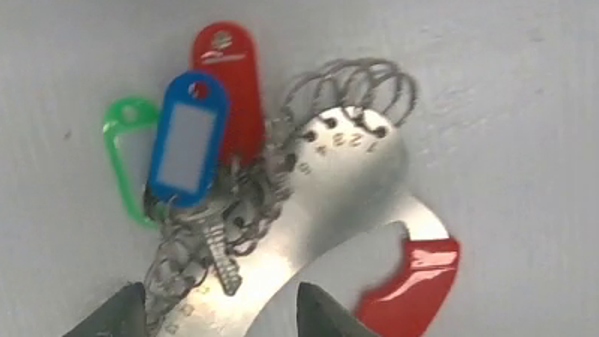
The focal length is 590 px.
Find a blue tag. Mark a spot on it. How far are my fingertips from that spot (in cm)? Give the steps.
Where the fingertips would meet: at (219, 297), depth ≈ 14.9 cm
Blue tag: at (195, 108), depth ≈ 19.4 cm
Ahead = object depth - fingertip depth = 19.4 - 14.9 = 4.5 cm
Right of the fingertips ≈ -0.8 cm
Down from the fingertips ≈ -5.7 cm
Total distance = √(ahead² + right² + down²) = √(4.5² + (-0.8)² + (-5.7)²) = 7.3 cm
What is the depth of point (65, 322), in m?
0.235
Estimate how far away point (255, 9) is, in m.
0.196
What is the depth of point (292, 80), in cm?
20.1
